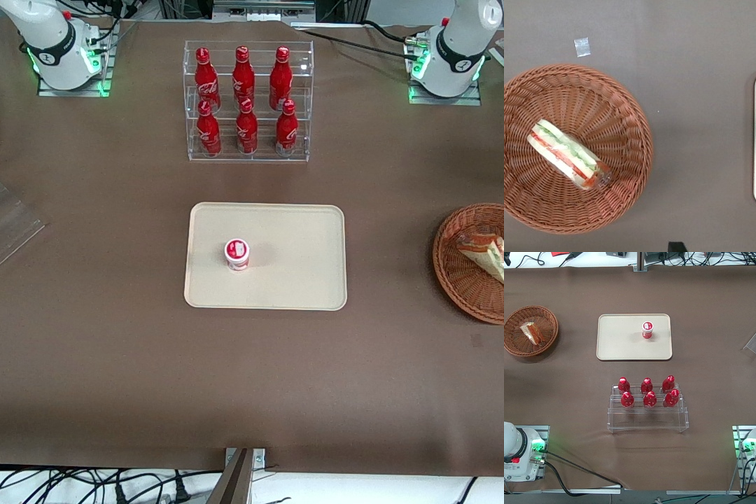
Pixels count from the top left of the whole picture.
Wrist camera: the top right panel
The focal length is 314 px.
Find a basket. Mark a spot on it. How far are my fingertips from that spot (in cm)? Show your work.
Where the fingertips would meet: pixel (573, 233), depth ≈ 16.3 cm
Basket: pixel (509, 184), depth ≈ 56.5 cm
Forward = object depth - fingertip depth = 56.5 - 16.3 = 40.2 cm
Right of the fingertips ≈ -14.6 cm
Down from the fingertips ≈ 4.0 cm
Straight-line distance = √(forward² + right² + down²) = √(40.2² + (-14.6)² + 4.0²) = 43.0 cm
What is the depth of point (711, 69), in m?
0.557
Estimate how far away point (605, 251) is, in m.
0.617
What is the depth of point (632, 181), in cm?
54.5
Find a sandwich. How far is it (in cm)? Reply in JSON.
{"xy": [566, 156], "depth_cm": 48.1}
